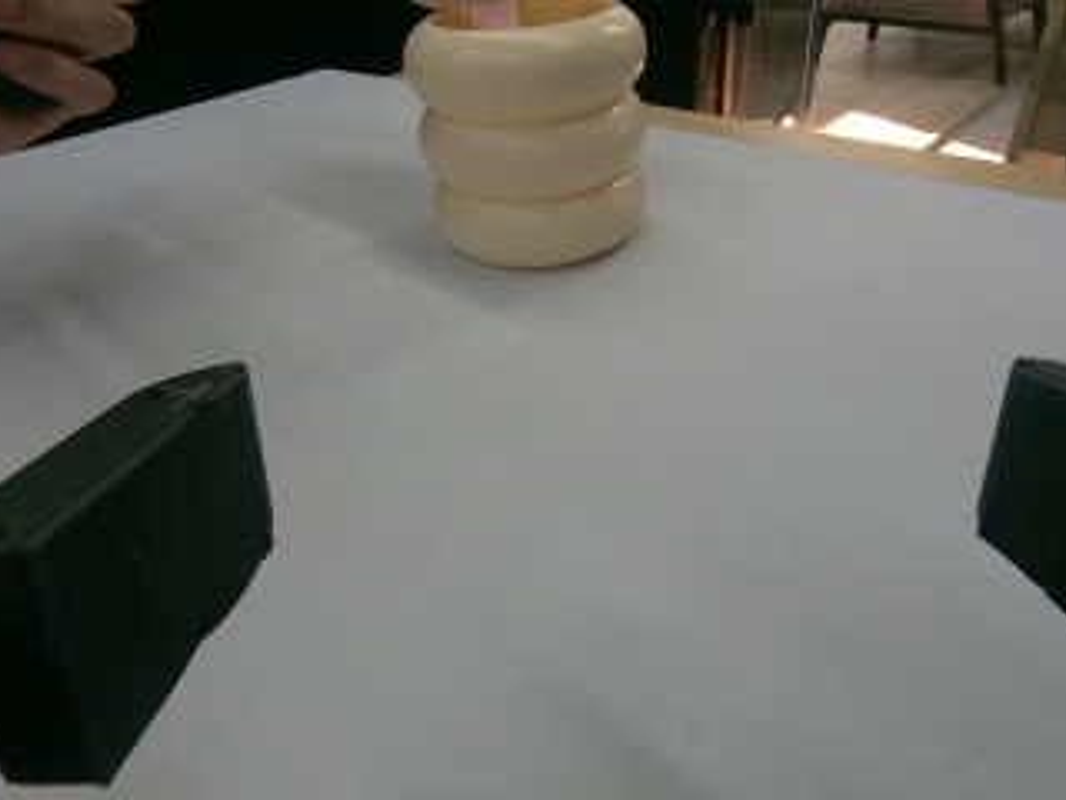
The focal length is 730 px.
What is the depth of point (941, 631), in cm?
17.0
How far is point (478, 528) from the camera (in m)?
0.208
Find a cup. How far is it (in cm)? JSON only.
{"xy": [534, 115], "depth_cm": 28.5}
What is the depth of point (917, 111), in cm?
270.1
